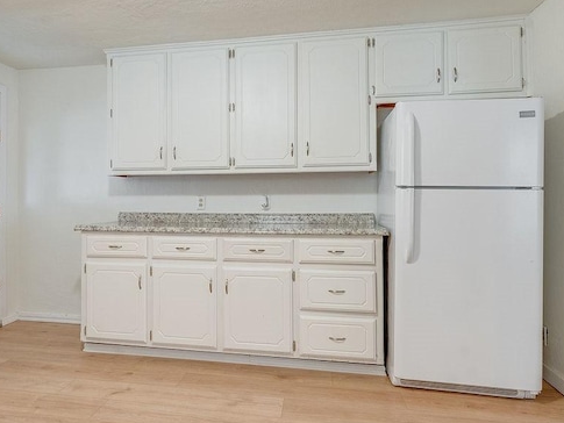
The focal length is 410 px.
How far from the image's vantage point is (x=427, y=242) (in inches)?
93.7

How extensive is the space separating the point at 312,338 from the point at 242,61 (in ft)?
6.55

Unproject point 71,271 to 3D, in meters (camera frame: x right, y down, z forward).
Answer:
(-1.89, 0.54, 3.56)

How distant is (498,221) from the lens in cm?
233

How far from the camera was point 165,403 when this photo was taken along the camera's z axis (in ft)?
7.31

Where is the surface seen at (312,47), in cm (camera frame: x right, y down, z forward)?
(21, -117, 290)

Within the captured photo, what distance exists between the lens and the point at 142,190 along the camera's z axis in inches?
135

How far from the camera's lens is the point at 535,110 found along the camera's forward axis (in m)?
2.28

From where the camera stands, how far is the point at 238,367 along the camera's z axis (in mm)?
2767

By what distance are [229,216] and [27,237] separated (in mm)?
1946

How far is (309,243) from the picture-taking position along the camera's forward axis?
2701 millimetres

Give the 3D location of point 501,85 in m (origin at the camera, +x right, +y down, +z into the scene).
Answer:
(1.42, -0.83, 2.79)

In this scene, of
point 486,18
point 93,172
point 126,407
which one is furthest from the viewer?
point 93,172

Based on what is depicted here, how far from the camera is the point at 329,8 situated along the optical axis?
2536 millimetres

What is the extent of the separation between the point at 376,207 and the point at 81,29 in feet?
8.13

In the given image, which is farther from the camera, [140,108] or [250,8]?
[140,108]

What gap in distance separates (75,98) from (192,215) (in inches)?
61.2

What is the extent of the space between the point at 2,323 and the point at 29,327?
27 centimetres

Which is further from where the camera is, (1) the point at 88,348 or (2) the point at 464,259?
(1) the point at 88,348

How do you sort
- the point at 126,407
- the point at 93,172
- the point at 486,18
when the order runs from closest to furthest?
the point at 126,407, the point at 486,18, the point at 93,172

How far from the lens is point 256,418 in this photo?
2120 mm

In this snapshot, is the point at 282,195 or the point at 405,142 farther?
the point at 282,195

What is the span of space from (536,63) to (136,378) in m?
3.18
